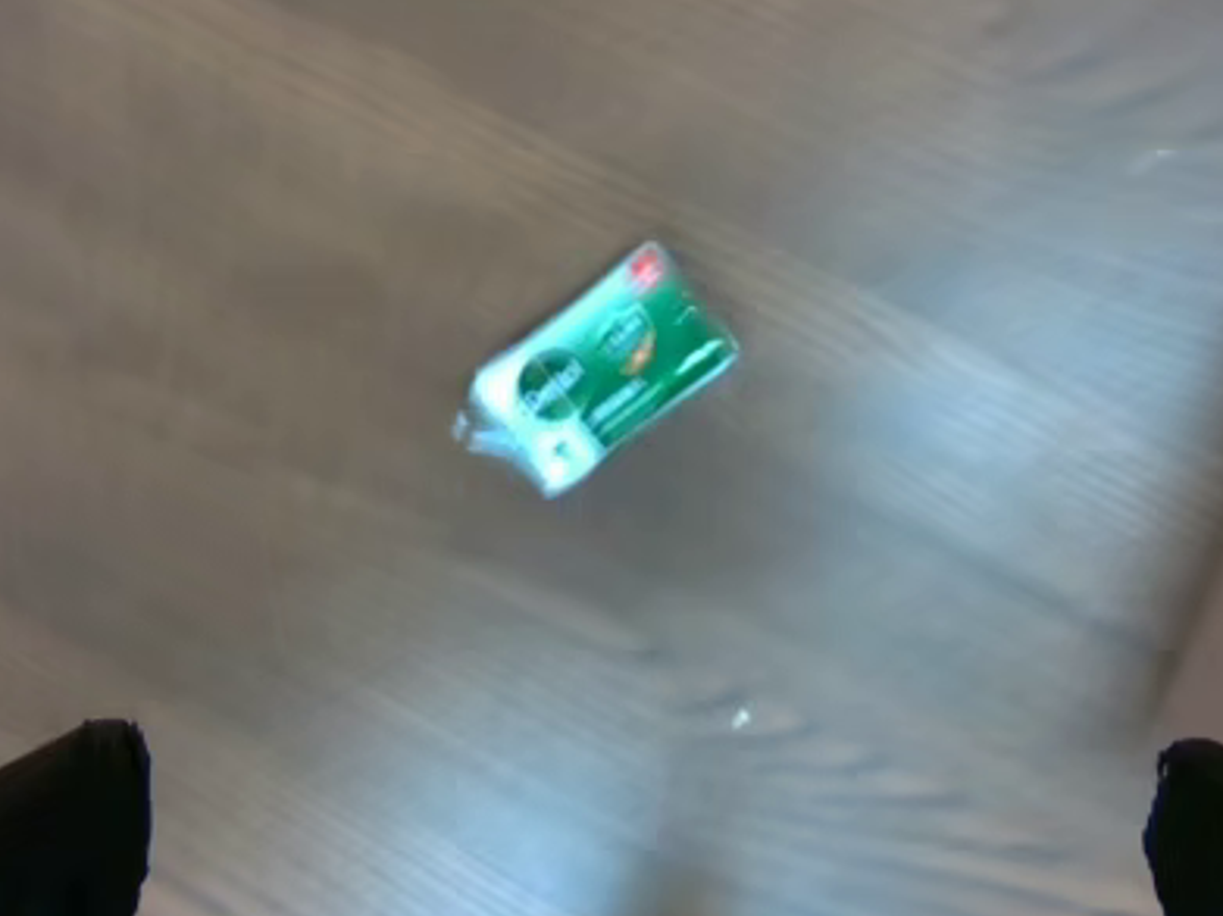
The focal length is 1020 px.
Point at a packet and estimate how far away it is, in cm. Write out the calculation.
Pixel: (589, 379)
Edges: (546, 322), (634, 436)
Span in pixels = √((634 - 546)² + (436 - 322)²) = 144 px
Physical span ≈ 5.4 cm
Depth = focal length × physical span / span in pixels = 1020 × 5.4 / 144 = 38.2 cm
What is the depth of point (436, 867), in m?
0.426
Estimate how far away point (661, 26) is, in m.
0.400
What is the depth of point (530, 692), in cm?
41.8
